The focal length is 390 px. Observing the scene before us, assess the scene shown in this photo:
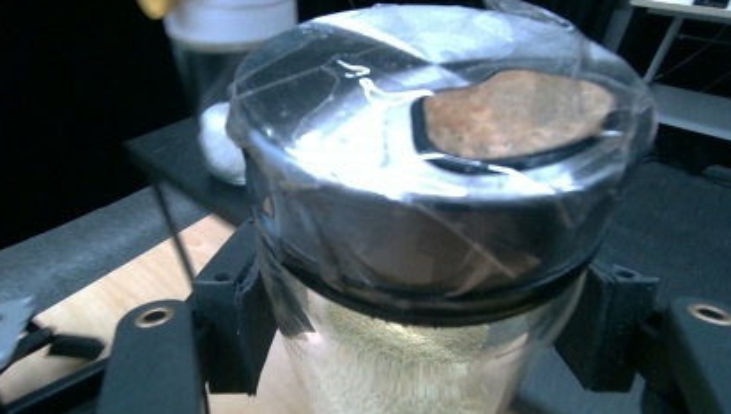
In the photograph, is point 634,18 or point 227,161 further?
point 634,18

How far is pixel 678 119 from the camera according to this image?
145.6cm

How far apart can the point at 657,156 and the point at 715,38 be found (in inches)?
20.12

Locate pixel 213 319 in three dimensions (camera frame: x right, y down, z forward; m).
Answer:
(-0.028, 0.020, 0.070)

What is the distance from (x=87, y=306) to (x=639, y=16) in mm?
2033

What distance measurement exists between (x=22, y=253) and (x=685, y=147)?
2.47 m

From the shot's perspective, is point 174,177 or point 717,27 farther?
point 717,27

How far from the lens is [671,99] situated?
4.956 ft

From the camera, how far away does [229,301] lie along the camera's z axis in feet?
0.23

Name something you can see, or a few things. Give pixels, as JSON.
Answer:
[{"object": "jar", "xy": [434, 172]}]

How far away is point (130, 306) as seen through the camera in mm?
365

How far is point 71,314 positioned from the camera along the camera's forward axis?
1.173ft

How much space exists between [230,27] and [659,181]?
1.99 meters

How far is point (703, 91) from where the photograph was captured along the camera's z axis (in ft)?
5.01

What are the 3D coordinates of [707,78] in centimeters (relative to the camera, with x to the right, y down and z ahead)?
(133.9, -50.3, 149.6)

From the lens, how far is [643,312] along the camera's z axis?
0.07 metres

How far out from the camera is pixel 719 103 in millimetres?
1491
